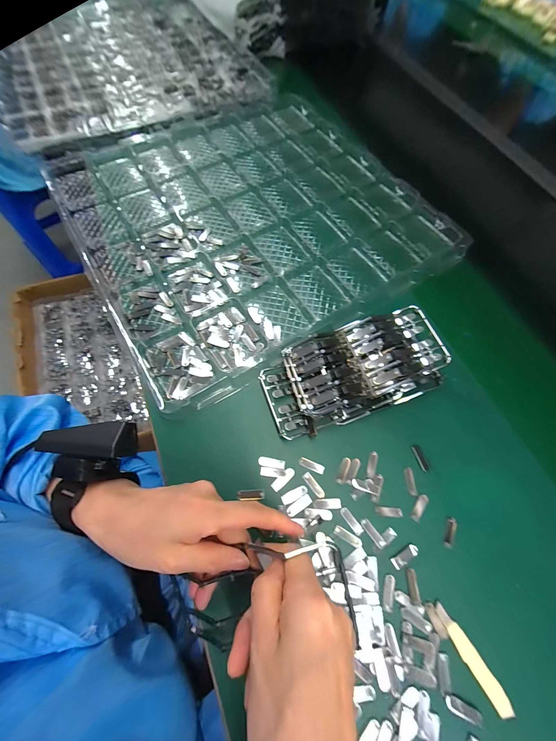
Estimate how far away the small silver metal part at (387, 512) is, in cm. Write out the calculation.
Opposite edges: (375, 511), (402, 513)
Real size ≈ 2.9 cm
Size in pixels = sqrt((402 - 375)^2 + (513 - 511)^2) = 27 px
Focal length ≈ 260 px
Depth = focal length * real size / size in pixels = 260 * 2.9 / 27 = 27.9 cm
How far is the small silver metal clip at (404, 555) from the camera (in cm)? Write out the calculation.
Opposite edges: (393, 566), (416, 546)
Real size ≈ 3.0 cm
Size in pixels = sqrt((416 - 393)^2 + (566 - 546)^2) = 30 px
Depth = focal length * real size / size in pixels = 260 * 3.0 / 30 = 26.0 cm
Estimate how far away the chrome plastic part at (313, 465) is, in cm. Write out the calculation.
Opposite edges: (298, 460), (324, 471)
Real size ≈ 3.0 cm
Size in pixels = sqrt((324 - 298)^2 + (471 - 460)^2) = 28 px
Depth = focal length * real size / size in pixels = 260 * 3.0 / 28 = 27.9 cm
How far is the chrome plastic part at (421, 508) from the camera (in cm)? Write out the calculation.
Opposite edges: (425, 494), (413, 520)
Real size ≈ 2.9 cm
Size in pixels = sqrt((425 - 413)^2 + (520 - 494)^2) = 29 px
Depth = focal length * real size / size in pixels = 260 * 2.9 / 29 = 26.0 cm
